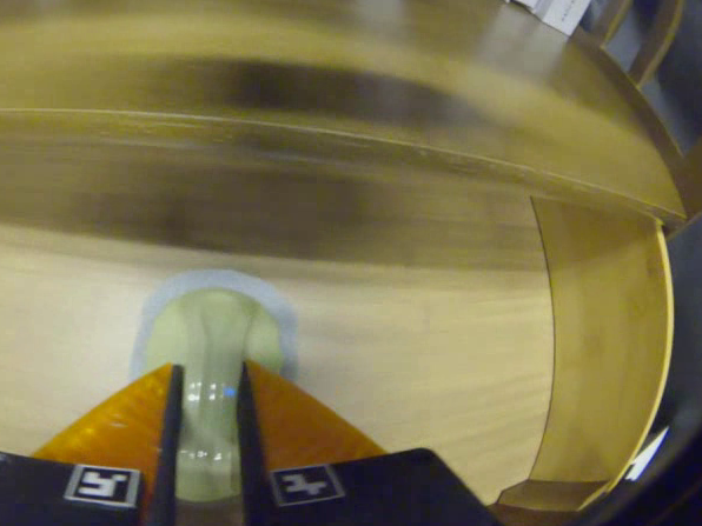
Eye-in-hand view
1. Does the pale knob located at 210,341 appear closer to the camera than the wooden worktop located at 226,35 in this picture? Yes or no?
no
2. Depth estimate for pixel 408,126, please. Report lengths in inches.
In camera coordinates, pixel 408,126 has a depth of 3.9 inches.
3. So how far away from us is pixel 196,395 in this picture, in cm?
The camera sees pixel 196,395 at a depth of 11.1 centimeters.
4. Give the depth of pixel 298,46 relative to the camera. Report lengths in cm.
Measured from the camera, pixel 298,46 is 9.9 centimeters away.
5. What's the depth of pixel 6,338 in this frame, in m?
Pixel 6,338 appears at a camera distance of 0.120 meters.
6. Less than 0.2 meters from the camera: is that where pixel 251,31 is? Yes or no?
yes
